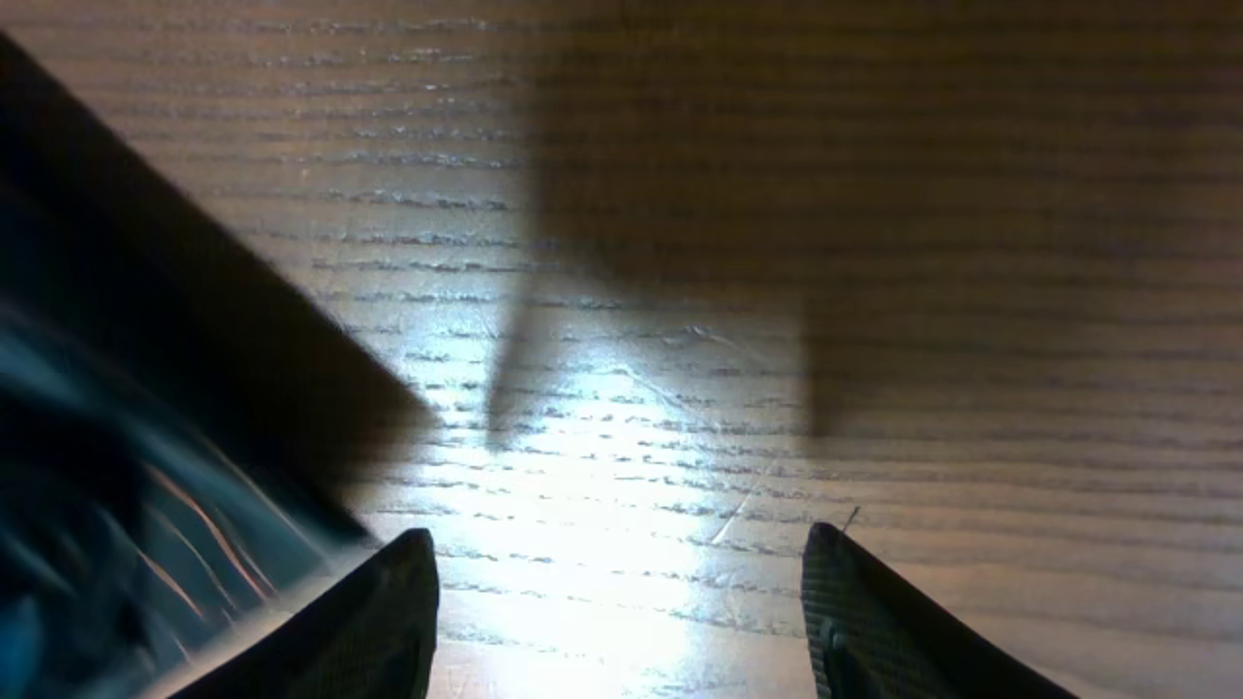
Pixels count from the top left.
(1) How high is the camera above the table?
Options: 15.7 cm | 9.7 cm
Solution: 9.7 cm
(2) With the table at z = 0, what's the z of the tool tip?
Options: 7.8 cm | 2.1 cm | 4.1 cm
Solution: 2.1 cm
